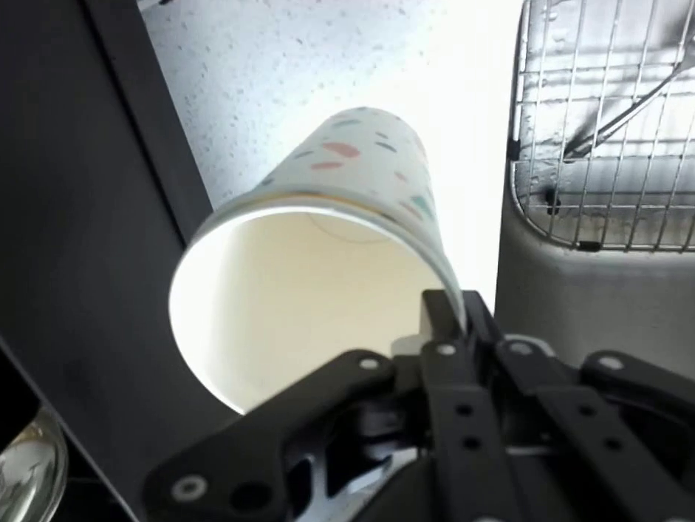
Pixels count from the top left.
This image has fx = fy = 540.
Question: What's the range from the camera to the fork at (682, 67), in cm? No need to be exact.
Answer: 43 centimetres

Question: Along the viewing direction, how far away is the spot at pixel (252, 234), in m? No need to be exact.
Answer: 0.20 metres

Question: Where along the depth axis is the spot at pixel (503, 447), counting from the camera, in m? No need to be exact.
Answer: 0.09 metres

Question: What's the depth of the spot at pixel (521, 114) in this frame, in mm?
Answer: 478 millimetres

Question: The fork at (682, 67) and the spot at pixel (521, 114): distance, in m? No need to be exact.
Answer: 0.13 metres

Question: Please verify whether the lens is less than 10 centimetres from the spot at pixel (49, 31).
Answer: no

